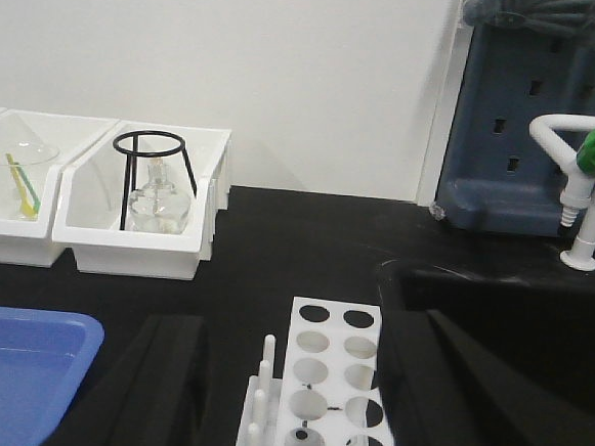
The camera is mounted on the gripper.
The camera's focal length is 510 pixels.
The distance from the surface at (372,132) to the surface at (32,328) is 51.6 cm.
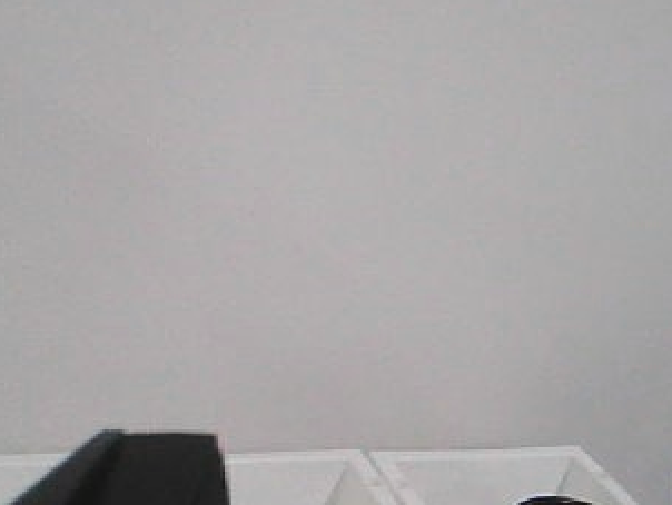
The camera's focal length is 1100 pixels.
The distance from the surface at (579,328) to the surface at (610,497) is 13.5 cm.
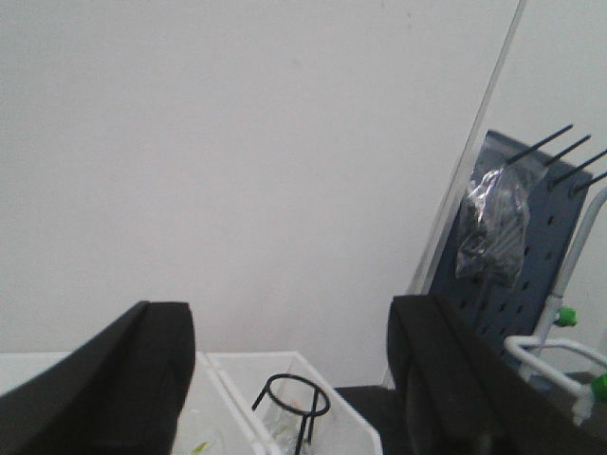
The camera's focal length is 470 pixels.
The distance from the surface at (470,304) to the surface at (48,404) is 100.7 cm.
